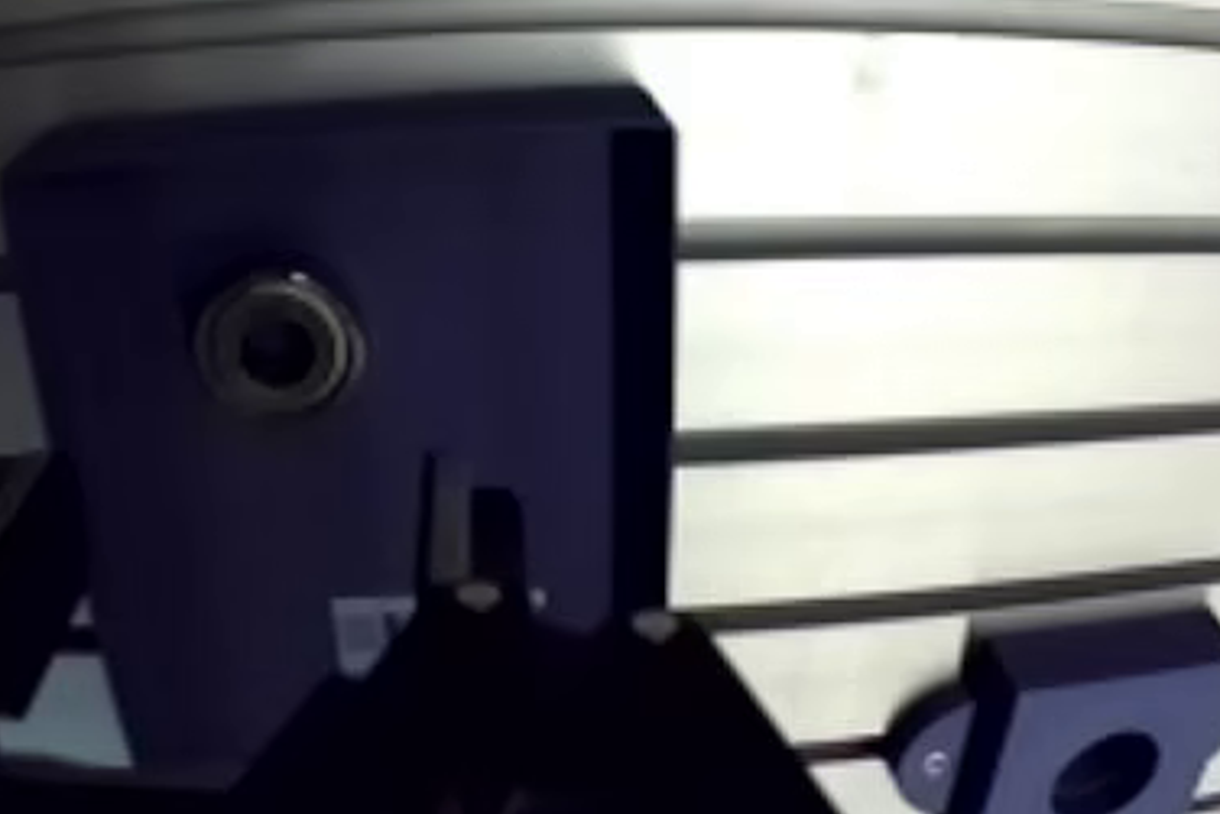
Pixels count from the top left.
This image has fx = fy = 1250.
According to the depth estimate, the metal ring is 255 mm from the camera.
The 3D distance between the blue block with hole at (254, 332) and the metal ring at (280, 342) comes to 6 mm.
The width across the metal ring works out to 35 mm.
